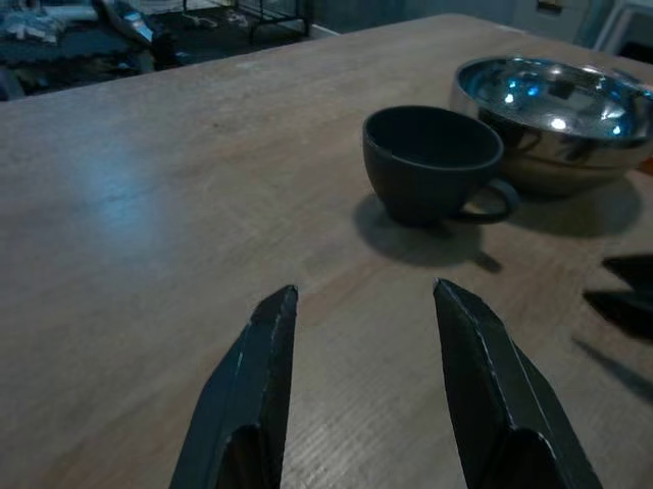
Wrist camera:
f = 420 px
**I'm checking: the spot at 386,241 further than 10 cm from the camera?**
yes

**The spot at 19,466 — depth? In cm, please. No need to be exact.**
16 cm

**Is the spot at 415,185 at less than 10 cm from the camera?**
no

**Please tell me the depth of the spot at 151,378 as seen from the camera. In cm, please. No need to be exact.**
19 cm

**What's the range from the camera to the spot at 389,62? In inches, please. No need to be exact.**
22 in

